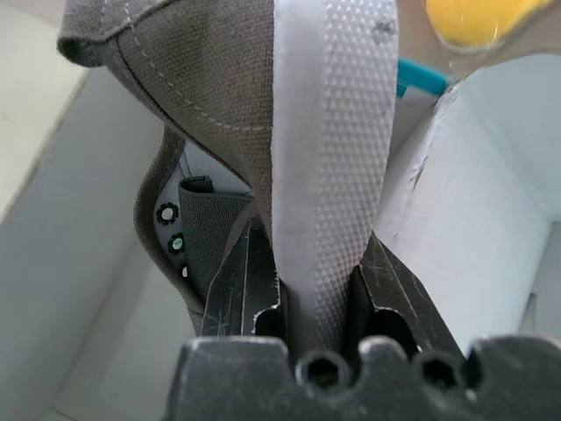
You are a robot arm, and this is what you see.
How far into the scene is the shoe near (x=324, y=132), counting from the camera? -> 0.056 metres
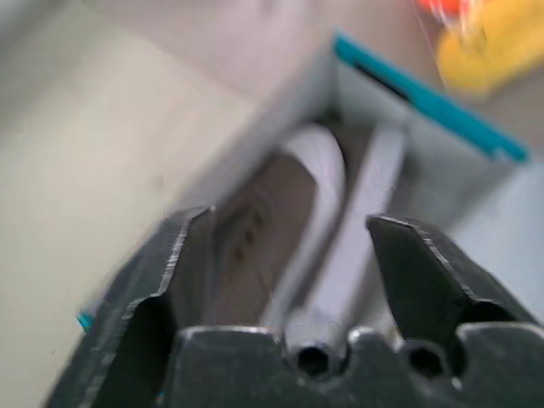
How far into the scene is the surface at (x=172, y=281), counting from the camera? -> 0.063 metres
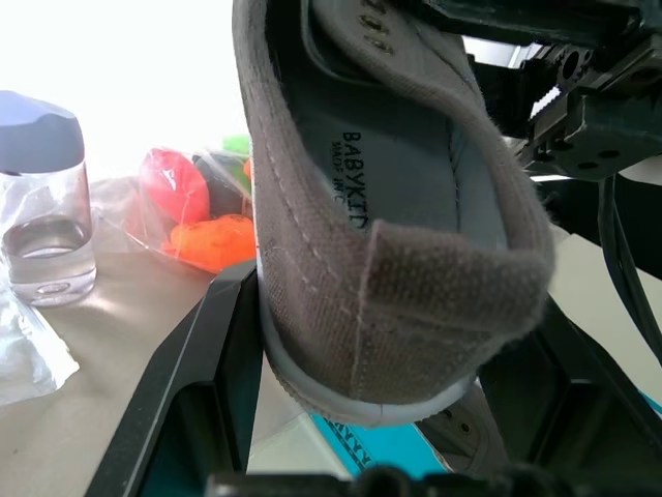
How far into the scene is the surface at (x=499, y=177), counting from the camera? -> 0.067 metres
